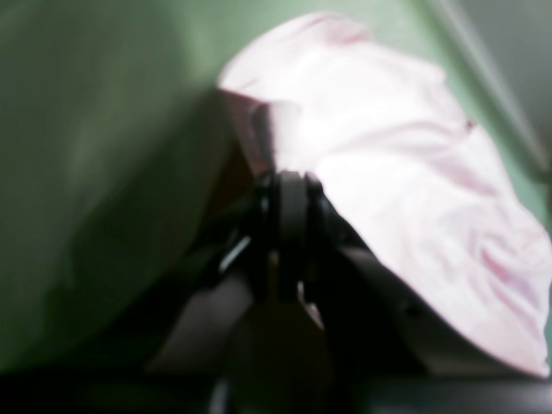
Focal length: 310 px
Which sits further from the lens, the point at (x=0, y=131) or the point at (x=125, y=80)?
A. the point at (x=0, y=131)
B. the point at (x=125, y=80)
B

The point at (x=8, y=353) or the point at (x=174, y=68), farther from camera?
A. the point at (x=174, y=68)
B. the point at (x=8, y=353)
A

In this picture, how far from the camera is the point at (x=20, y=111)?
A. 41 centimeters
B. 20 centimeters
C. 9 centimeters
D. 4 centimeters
B

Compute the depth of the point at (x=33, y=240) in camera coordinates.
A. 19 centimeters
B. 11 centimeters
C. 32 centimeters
A

